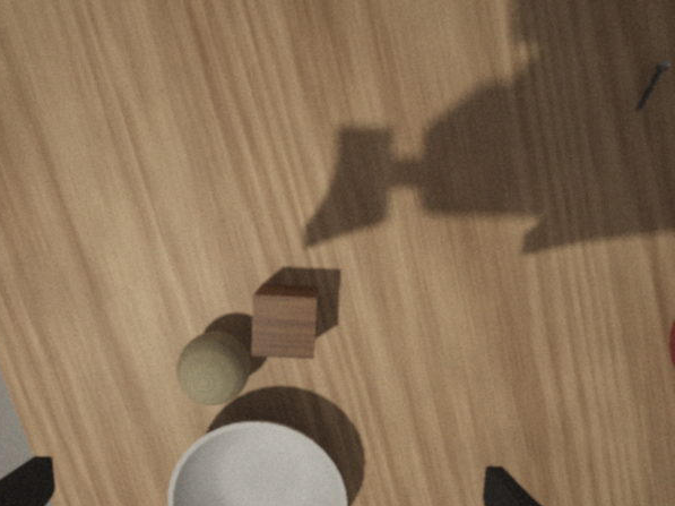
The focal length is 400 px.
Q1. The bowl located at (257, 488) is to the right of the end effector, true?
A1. no

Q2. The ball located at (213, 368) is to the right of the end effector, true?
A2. no

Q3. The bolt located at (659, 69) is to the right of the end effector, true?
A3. yes

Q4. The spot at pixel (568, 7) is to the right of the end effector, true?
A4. yes

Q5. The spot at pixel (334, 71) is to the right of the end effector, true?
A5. yes

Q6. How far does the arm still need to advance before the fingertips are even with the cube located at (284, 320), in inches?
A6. 4.3

